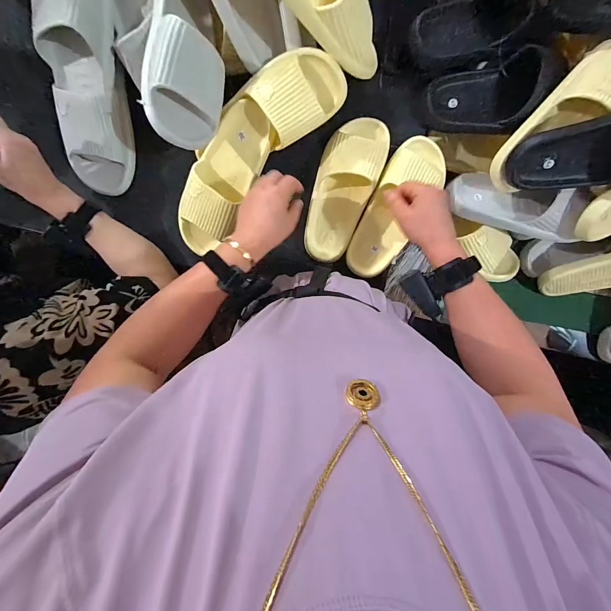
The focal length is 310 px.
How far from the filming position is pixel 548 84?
0.480m

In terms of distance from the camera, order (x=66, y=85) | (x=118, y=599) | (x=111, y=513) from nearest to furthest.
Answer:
(x=118, y=599) < (x=111, y=513) < (x=66, y=85)

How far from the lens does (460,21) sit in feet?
1.555

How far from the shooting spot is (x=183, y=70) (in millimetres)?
392

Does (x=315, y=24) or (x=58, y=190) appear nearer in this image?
(x=315, y=24)

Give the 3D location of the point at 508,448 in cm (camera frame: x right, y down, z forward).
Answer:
(13.9, 9.8, 21.4)

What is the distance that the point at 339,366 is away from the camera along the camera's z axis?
0.807 feet

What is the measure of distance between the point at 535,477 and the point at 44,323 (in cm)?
51.1

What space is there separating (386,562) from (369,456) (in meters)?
0.051

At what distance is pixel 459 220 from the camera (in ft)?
1.836

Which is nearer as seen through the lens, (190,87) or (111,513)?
(111,513)

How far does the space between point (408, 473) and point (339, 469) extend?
4.4 cm

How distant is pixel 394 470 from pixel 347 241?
1.339 feet

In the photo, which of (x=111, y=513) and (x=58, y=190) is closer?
(x=111, y=513)

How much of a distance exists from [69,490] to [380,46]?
0.663 m

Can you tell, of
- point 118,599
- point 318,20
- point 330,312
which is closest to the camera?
point 118,599

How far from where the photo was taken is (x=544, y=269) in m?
0.622

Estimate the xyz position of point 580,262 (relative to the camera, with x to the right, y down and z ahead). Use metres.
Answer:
(0.526, -0.082, 0.598)

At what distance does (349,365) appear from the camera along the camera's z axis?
0.248m

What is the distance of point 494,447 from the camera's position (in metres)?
0.211

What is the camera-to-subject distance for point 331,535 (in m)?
0.156

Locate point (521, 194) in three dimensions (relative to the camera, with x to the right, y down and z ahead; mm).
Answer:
(384, -198, 556)
